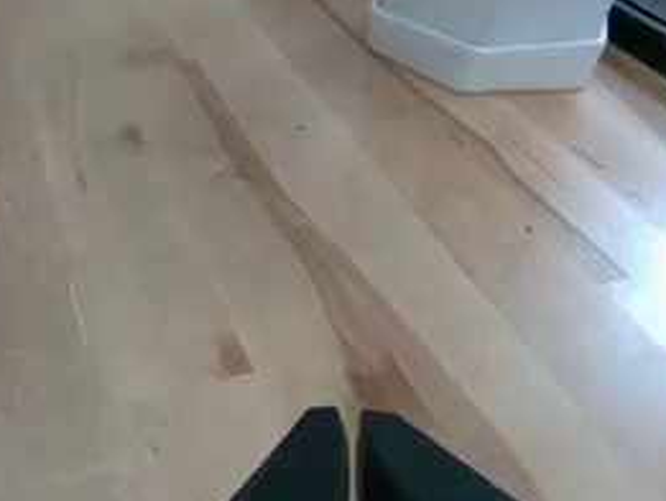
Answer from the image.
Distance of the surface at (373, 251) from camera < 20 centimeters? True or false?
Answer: False
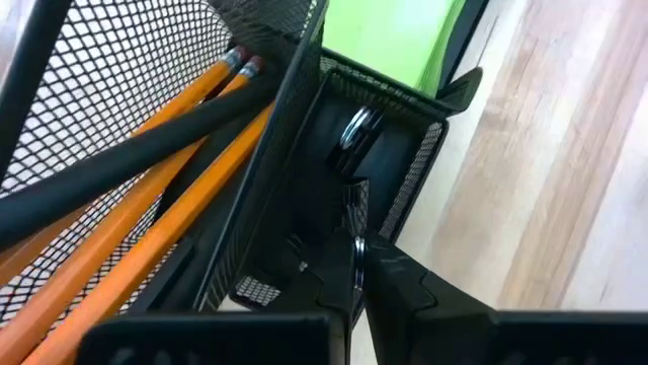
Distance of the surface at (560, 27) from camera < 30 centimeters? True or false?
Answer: True
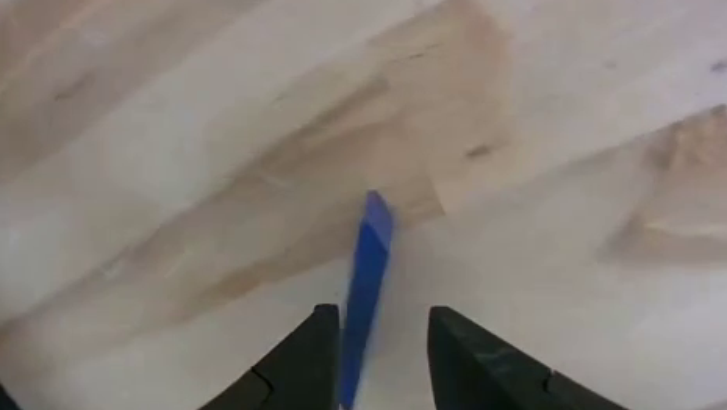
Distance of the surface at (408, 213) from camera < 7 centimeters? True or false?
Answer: False
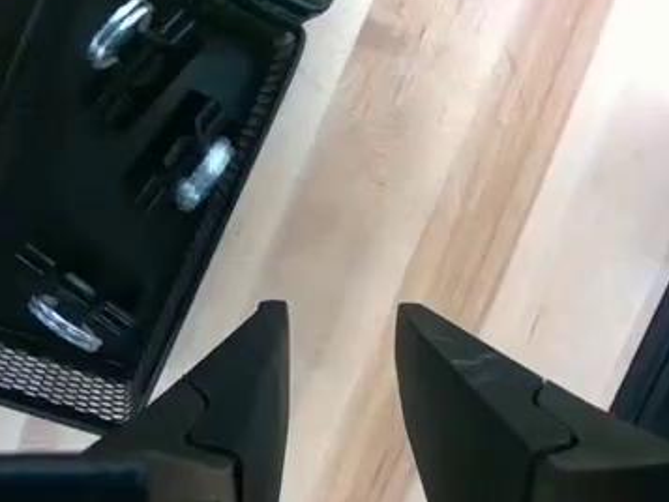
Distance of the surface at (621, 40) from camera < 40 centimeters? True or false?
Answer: True
